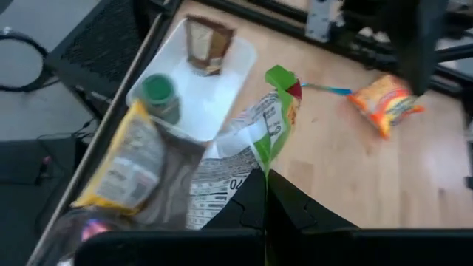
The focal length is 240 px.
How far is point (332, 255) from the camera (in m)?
0.043
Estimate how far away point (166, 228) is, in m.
0.353
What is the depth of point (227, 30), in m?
0.358
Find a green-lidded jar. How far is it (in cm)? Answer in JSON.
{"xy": [160, 97], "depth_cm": 30.9}
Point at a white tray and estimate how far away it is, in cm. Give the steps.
Pixel: (208, 93)
Endpoints: (154, 56), (235, 98)
Span in pixels = √((235 − 154)² + (98 − 56)²) = 91 px
True span ≈ 16.0 cm
Depth = focal length × true span ÷ span in pixels = 240 × 16.0 ÷ 91 = 42.2 cm
